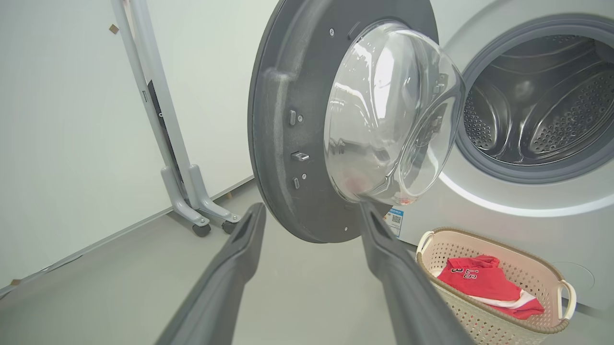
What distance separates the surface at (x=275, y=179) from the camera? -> 28.9 cm.
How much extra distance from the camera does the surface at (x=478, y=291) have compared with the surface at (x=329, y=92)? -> 22.8 cm.
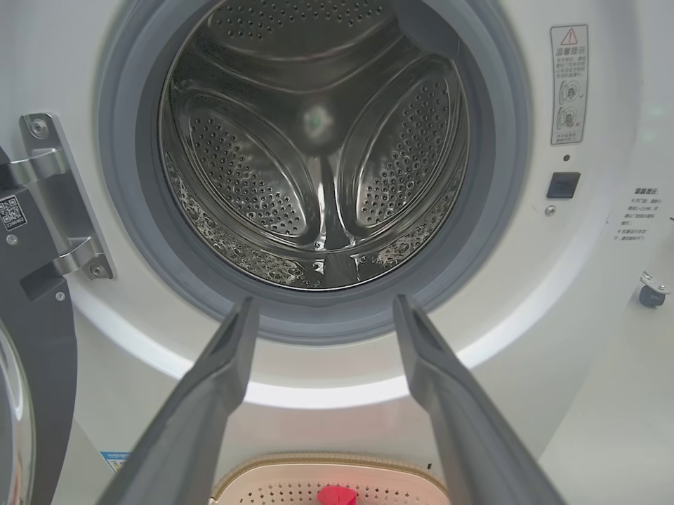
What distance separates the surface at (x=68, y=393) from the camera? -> 25.4 cm.
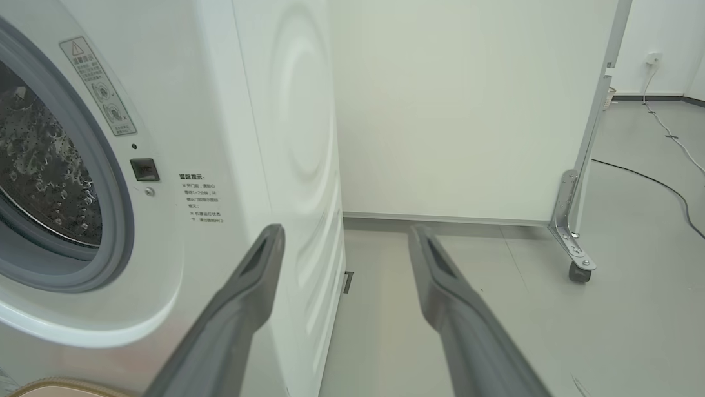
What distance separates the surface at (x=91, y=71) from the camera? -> 24.2 cm.
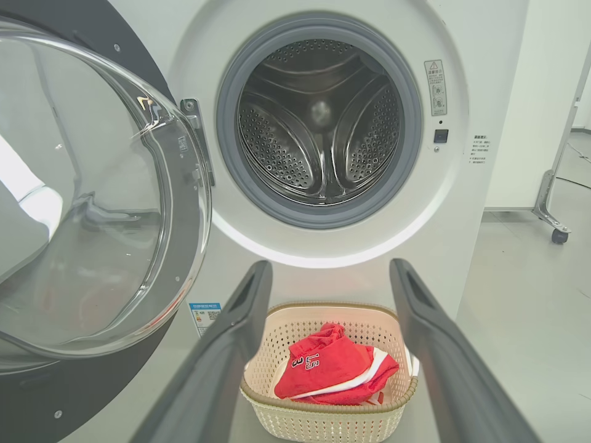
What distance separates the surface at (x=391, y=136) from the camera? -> 51.4 cm.
